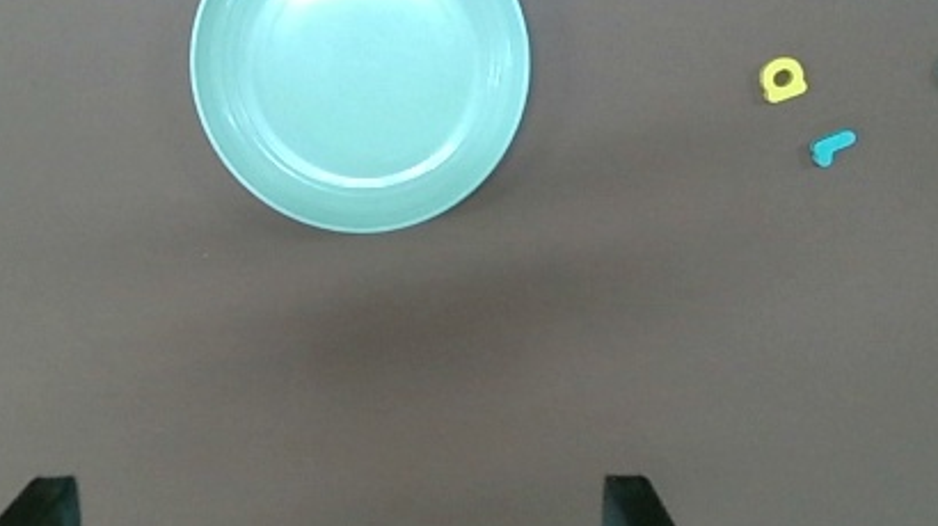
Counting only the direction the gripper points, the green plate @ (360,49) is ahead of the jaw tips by 380 millimetres.
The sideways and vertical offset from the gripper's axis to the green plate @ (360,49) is 15 millimetres to the left and 96 millimetres up.
